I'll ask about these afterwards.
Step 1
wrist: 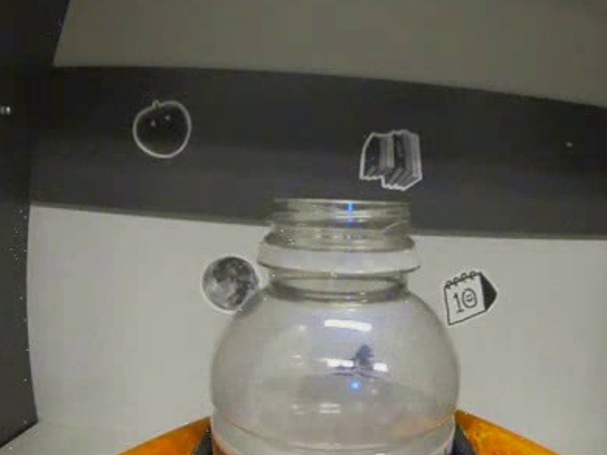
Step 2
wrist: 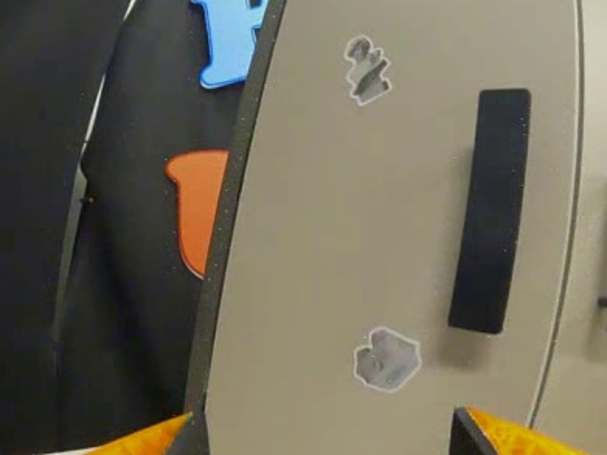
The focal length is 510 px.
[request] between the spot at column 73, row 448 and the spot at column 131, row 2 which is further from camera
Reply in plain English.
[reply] The spot at column 131, row 2 is the more distant one.
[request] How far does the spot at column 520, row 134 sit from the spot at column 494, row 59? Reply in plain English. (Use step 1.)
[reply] Around 6.5cm.
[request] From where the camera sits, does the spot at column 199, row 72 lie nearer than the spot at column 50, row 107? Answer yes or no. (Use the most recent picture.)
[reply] No
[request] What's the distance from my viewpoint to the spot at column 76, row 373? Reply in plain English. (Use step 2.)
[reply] Roughly 100.0cm.
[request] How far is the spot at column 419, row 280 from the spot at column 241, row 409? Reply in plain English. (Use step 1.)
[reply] I'd say 23.1cm.
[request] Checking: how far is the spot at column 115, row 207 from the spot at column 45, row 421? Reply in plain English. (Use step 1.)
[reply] Estimated: 20.5cm.
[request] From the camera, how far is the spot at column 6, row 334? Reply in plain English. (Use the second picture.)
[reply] It's roughly 83.4cm from the lens.
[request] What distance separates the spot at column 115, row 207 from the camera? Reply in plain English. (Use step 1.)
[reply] 31.9cm.
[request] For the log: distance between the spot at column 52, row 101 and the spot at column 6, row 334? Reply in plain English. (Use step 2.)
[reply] Close to 53.5cm.
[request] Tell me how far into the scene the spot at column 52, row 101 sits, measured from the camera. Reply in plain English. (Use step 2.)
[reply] Approximately 89.4cm.
